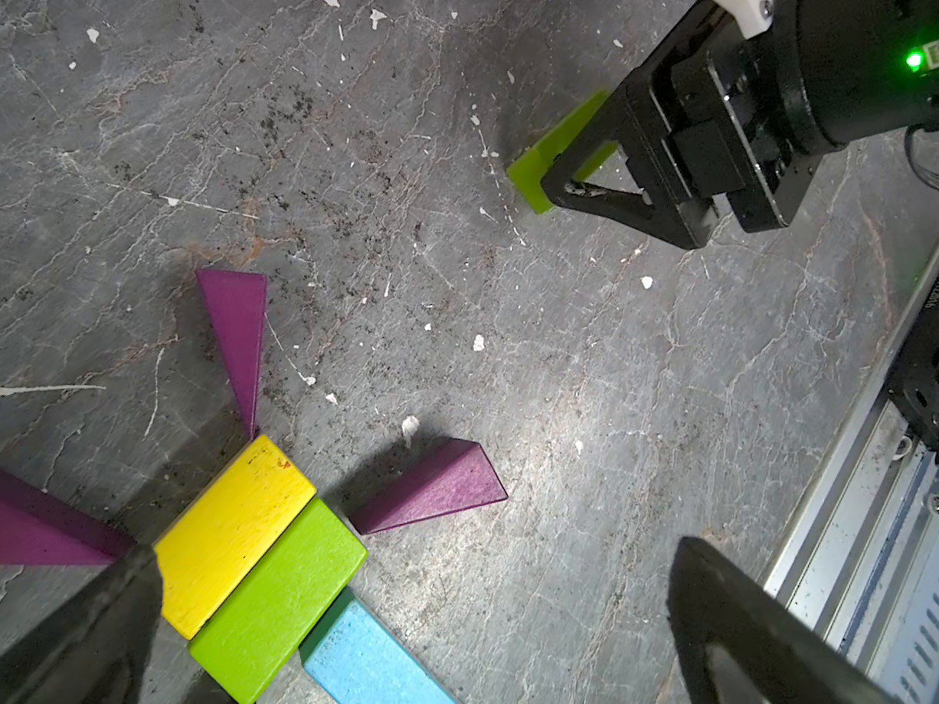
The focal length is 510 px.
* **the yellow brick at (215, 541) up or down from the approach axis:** down
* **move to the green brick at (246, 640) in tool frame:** 0.06 metres left; 0.09 metres down; 0.04 metres forward
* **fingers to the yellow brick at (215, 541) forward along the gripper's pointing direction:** 0.06 metres
